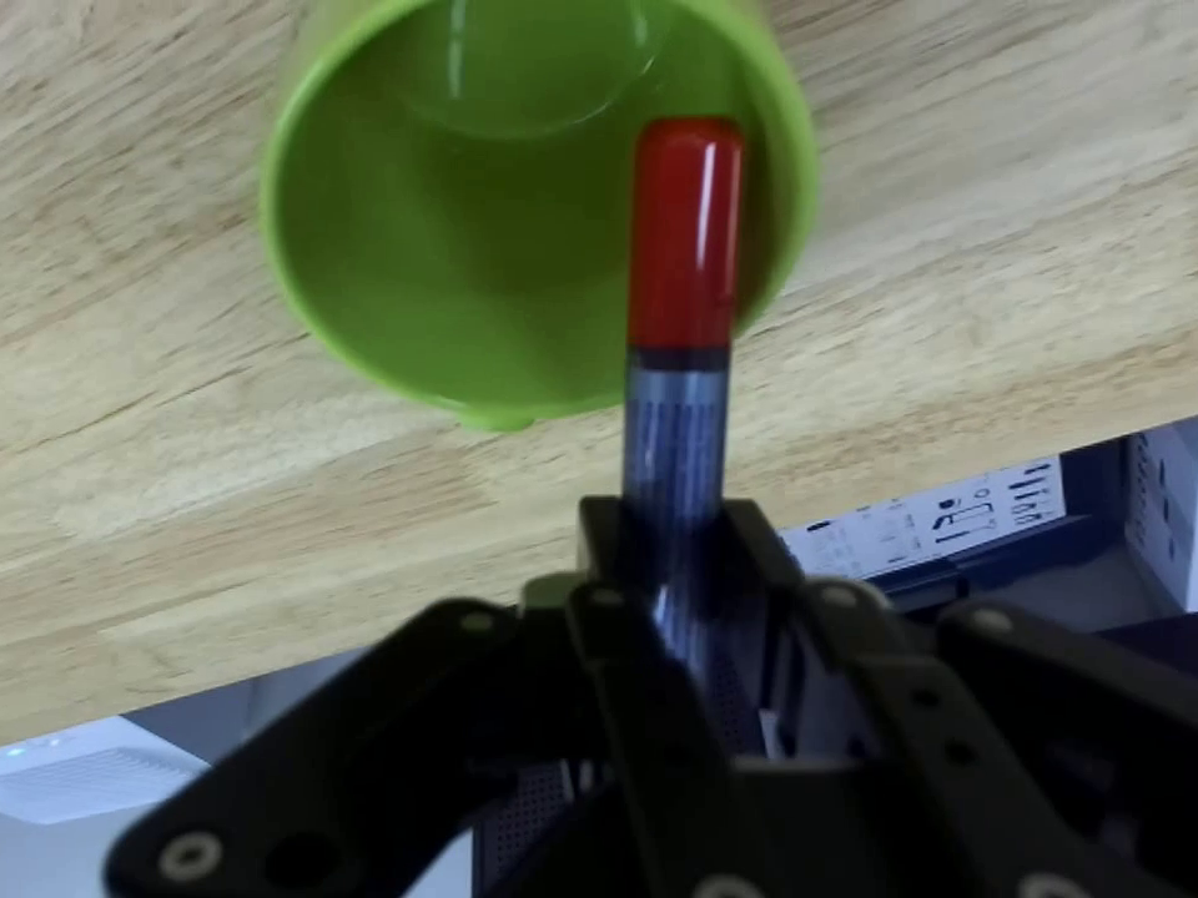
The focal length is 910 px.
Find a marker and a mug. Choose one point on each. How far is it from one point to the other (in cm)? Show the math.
Marker: at (678, 399), depth: about 15.1 cm
Mug: at (468, 251), depth: about 19.4 cm
Difference across the image: about 5.0 cm
Depth difference = 19.4 - 15.1 = 4.3 cm
Total distance = sqrt(difference across the image^2 + depth difference^2) = sqrt(5.0^2 + 4.3^2) = 6.6 cm
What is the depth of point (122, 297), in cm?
27.5
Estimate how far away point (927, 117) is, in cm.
23.4
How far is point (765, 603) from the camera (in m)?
0.14
